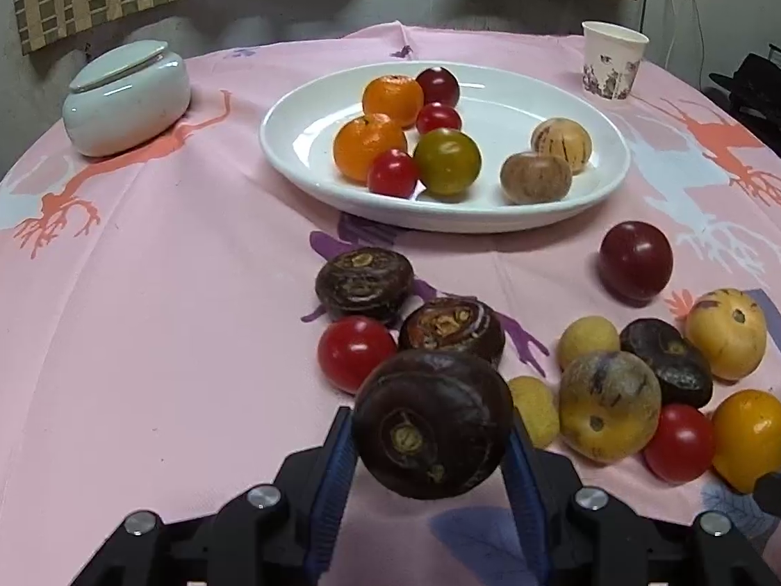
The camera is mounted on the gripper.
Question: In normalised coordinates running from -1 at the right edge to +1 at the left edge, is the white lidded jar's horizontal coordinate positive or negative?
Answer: positive

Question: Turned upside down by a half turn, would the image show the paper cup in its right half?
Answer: no

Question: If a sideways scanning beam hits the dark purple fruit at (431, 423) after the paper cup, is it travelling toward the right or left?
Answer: left

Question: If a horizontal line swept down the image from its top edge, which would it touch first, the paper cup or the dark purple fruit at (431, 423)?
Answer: the paper cup

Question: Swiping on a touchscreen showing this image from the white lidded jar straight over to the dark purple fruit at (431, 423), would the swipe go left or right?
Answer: right

